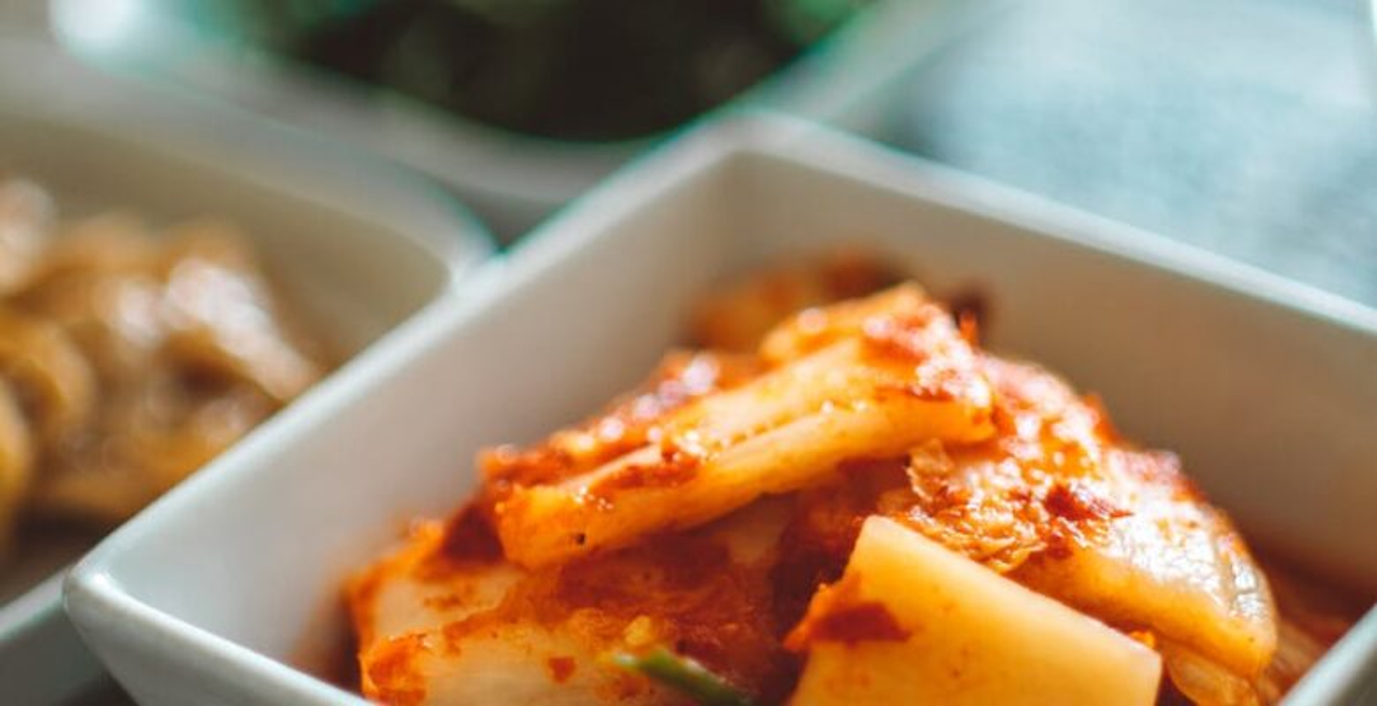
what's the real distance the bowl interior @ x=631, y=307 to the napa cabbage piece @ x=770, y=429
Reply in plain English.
In the real scene, the bowl interior @ x=631, y=307 and the napa cabbage piece @ x=770, y=429 are separated by 0.053 m, point to point.
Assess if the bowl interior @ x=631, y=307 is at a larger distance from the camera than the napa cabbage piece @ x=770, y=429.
Yes
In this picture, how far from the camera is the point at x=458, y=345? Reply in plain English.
The camera is separated from the point at x=458, y=345 by 0.242 m.
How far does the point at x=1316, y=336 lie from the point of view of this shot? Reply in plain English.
From where the picture was taken, the point at x=1316, y=336 is about 0.233 m away.
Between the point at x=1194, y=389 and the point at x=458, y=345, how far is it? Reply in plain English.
The direct distance between the point at x=458, y=345 and the point at x=1194, y=389 works out to 0.067 m.
